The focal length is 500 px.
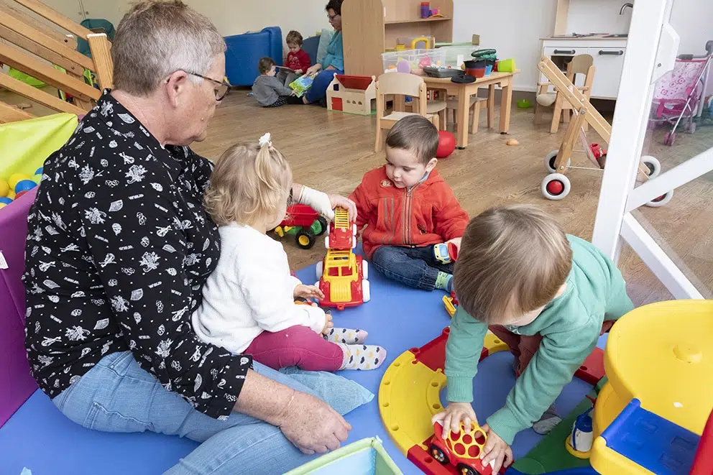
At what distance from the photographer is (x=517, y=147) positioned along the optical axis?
320 centimetres

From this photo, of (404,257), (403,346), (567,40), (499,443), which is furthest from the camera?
(567,40)

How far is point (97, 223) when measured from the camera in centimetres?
75

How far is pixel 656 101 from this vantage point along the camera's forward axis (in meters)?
1.33

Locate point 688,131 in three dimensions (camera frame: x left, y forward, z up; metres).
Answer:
(-0.88, 1.31, 0.28)

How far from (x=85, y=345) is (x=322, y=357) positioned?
1.57ft

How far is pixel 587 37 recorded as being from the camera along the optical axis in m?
3.66

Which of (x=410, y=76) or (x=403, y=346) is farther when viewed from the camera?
(x=410, y=76)

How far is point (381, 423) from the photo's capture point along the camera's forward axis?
105cm

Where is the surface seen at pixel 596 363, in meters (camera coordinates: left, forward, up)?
(-0.56, 1.16, -0.29)

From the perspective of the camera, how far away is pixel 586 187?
2449 mm

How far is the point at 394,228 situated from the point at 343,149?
70.2 inches

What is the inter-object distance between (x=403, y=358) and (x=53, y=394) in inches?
29.1

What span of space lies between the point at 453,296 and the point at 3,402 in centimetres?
113

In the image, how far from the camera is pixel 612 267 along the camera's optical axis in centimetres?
101

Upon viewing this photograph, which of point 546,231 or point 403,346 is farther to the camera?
point 403,346

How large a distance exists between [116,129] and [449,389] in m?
0.75

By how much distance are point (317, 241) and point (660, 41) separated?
1.32m

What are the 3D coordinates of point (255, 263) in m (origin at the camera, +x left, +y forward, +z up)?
(0.20, 1.00, -0.05)

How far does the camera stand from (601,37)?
3.62 meters

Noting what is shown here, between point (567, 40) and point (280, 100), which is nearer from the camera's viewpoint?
point (567, 40)

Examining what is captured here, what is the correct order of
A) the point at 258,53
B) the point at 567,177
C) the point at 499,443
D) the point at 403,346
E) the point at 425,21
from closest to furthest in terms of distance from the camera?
the point at 499,443
the point at 403,346
the point at 567,177
the point at 425,21
the point at 258,53

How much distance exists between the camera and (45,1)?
682 centimetres
